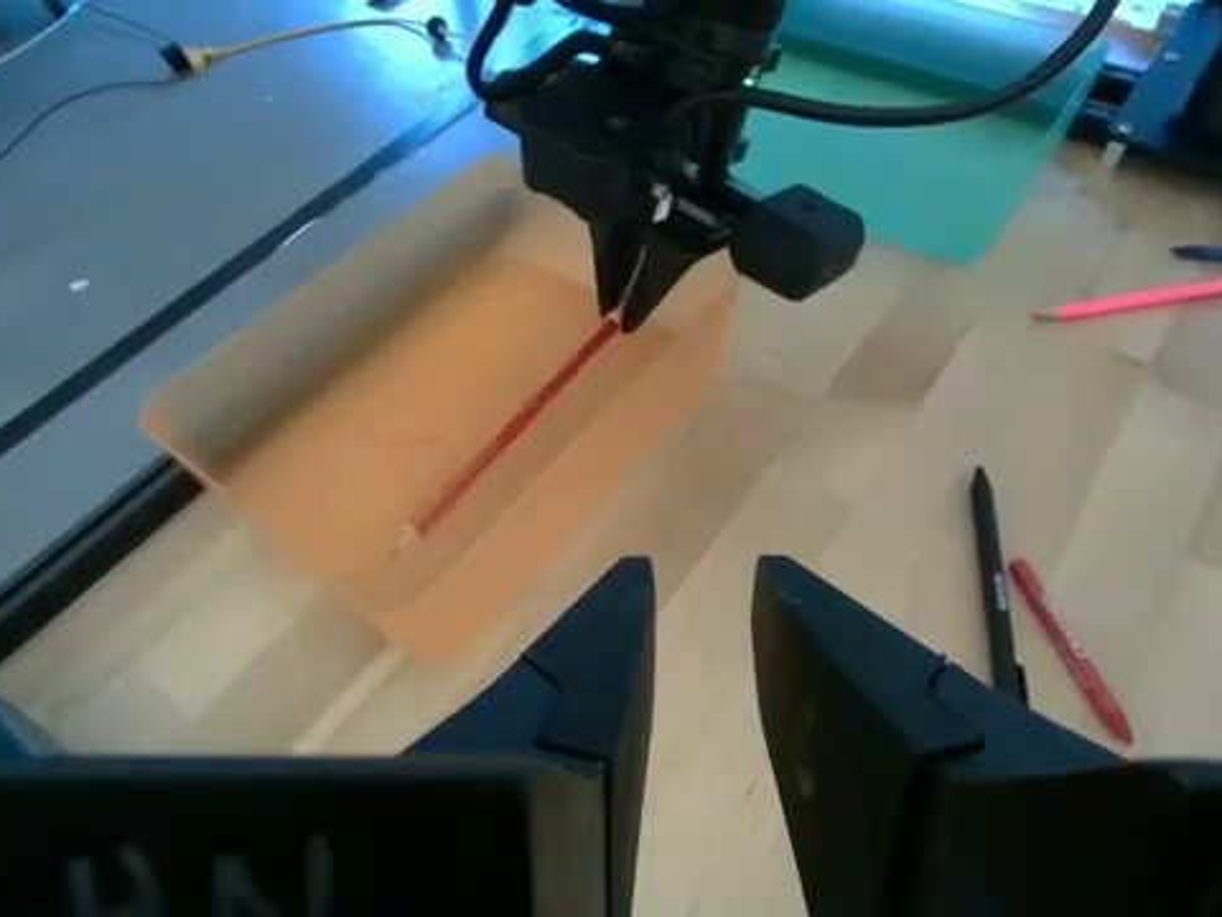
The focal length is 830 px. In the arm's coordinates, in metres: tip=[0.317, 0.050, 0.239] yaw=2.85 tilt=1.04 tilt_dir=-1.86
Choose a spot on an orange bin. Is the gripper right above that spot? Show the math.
Orange bin: pixel (327, 472)
Going straight down, the gripper lands: below the image
Offset right in the image ≈ -0.172 m
Offset up in the image ≈ 0.224 m
Image right, in the arm's axes = (cos(yaw), sin(yaw)) = (cos(2.85), sin(2.85)) = (-0.958, 0.287)
Image up, in the arm's axes = (-sin(yaw), cos(yaw)) = (-0.287, -0.958)
Move = offset right × image right + offset up × image up = -0.172 × (-0.958, 0.287) + 0.224 × (-0.287, -0.958) = (0.100, -0.264) m
New position = tip + move = (0.317, 0.050) + (0.100, -0.264) = (0.417, -0.214) m
Distance to move = √(0.100² + (-0.264)²) = 0.282 m
Lined up (within 0.02 m)? 0.282 ≥ 0.02, so no
